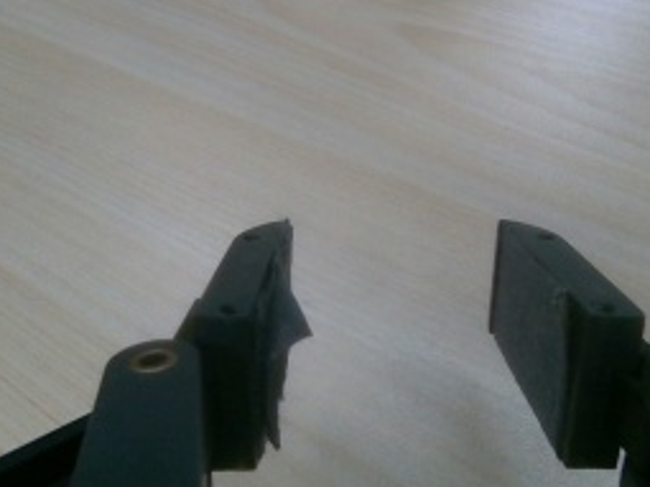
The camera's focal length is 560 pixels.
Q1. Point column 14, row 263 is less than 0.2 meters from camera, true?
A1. yes

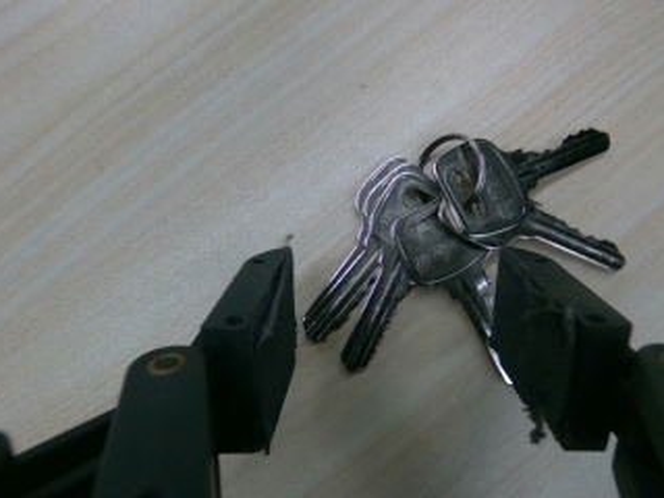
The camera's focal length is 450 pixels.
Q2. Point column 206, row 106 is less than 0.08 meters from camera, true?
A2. no

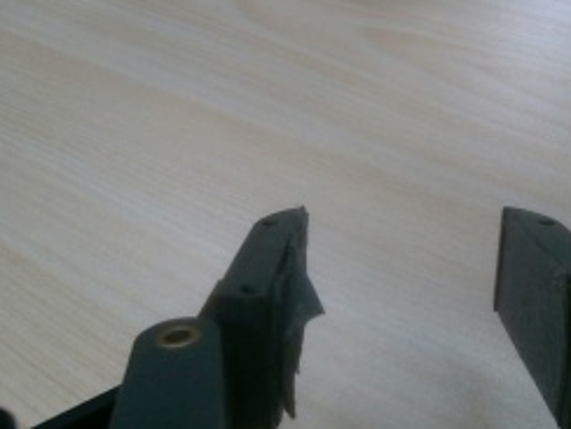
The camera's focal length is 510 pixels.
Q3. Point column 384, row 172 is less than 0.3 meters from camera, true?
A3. yes

